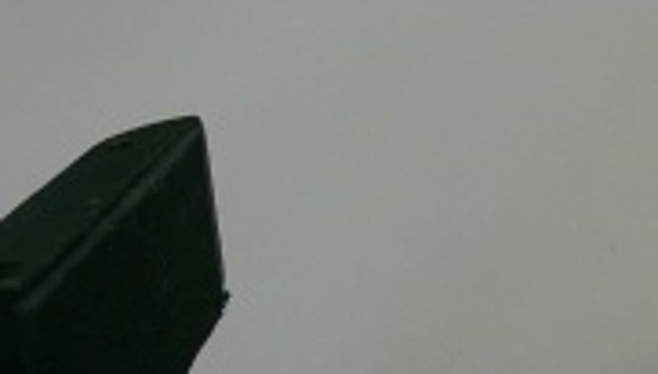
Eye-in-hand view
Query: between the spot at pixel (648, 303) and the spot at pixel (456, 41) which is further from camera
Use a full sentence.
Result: Of the spot at pixel (648, 303) and the spot at pixel (456, 41), the one farther from the camera is the spot at pixel (456, 41).
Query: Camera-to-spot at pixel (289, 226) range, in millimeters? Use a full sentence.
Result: In this image, the depth of the spot at pixel (289, 226) is roughly 228 mm.
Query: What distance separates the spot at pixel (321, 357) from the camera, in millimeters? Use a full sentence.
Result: Along the camera's viewing axis, the spot at pixel (321, 357) is 192 mm out.
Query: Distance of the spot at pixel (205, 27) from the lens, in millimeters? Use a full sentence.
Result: From where the picture was taken, the spot at pixel (205, 27) is about 318 mm away.
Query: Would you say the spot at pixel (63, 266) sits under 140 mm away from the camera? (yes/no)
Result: yes
